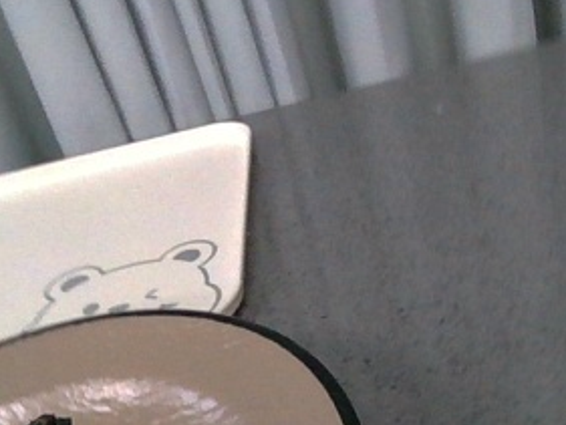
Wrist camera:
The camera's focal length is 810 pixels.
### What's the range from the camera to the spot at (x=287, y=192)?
53.5cm.

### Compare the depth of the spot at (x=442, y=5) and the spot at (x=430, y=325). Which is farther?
The spot at (x=442, y=5).

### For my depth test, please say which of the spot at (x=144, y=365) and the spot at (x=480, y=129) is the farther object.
The spot at (x=480, y=129).

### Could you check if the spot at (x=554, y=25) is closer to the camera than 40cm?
Nope.

